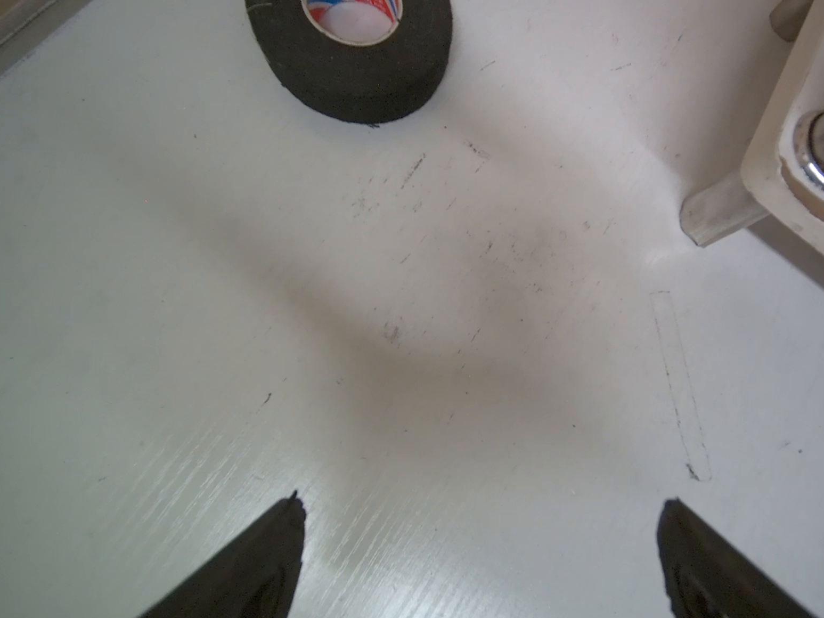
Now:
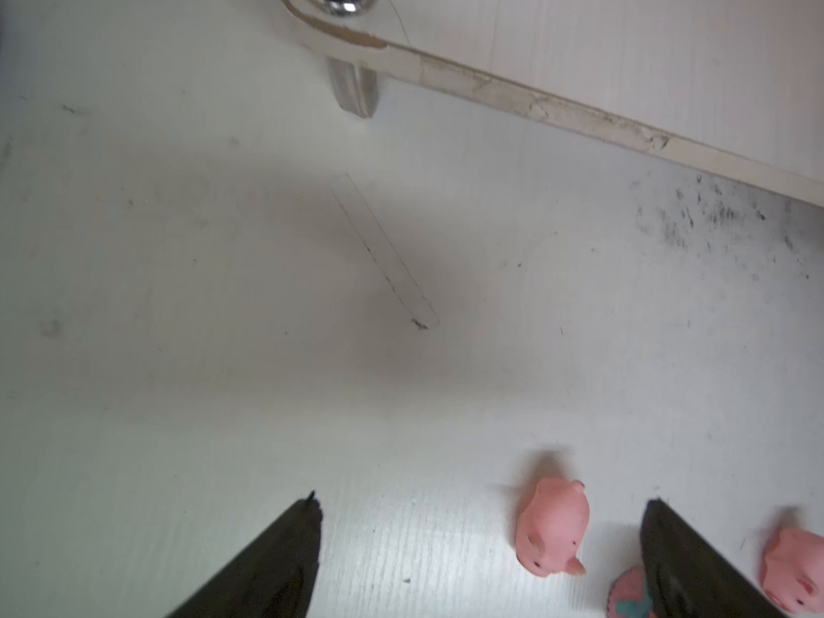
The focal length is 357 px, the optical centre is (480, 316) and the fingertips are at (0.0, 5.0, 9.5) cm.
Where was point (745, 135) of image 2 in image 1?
out of view
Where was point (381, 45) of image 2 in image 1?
out of view
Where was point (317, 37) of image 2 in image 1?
[780, 196]
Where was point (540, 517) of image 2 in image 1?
out of view
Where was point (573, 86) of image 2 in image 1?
out of view
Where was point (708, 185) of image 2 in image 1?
out of view
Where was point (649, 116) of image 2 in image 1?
out of view
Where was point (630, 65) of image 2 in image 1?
out of view
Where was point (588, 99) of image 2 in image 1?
out of view
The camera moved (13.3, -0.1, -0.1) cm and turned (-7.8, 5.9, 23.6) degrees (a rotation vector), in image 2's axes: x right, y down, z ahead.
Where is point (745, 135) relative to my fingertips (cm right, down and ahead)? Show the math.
Same point in image 1: out of view, so can't triangulate
Depth by eye ≈ 17.4 cm
Right of the camera ≈ 12.9 cm
Down from the camera ≈ -8.3 cm
Offset = (right, down, depth) − fingertips = (12.9, -8.3, 17.4) − (0.0, 5.0, 9.5) = (12.9, -13.3, 7.9) cm
Would the fingertips close on that exact spot? no
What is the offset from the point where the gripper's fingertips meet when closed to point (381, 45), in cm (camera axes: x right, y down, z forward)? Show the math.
Same point in image 1: out of view, so can't triangulate
Depth by eye ≈ 13.7 cm
Right of the camera ≈ -3.8 cm
Down from the camera ≈ -9.8 cm
Offset = (right, down, depth) − fingertips = (-3.8, -9.8, 13.7) − (0.0, 5.0, 9.5) = (-3.8, -14.8, 4.2) cm
Would the fingertips close on that exact spot? no
